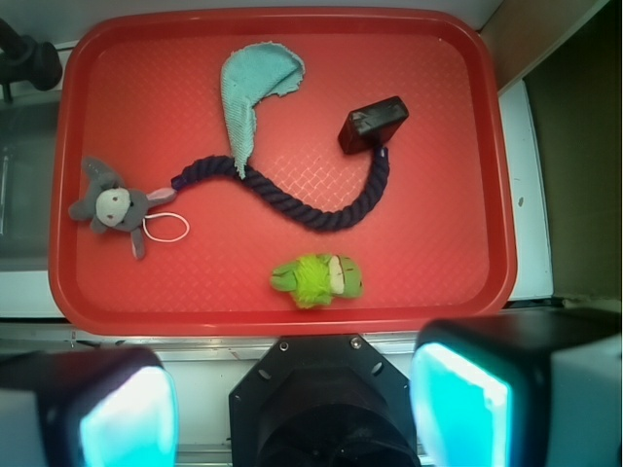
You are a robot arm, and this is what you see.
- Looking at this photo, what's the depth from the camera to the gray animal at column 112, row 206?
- The distance from the camera to the gray animal at column 112, row 206 is 25.1cm.
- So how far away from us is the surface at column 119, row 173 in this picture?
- Measured from the camera, the surface at column 119, row 173 is 28.5cm away.
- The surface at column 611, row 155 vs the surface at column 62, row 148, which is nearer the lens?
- Weighing the surface at column 611, row 155 against the surface at column 62, row 148 for camera distance, the nearer is the surface at column 611, row 155.
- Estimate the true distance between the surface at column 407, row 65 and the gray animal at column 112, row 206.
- A straight line from the surface at column 407, row 65 to the gray animal at column 112, row 206 would be 29.3cm long.
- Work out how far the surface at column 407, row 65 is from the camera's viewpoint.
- The picture puts the surface at column 407, row 65 at a depth of 29.8cm.
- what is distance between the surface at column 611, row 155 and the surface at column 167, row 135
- As the crow flies, the surface at column 611, row 155 to the surface at column 167, row 135 is 37.2cm.
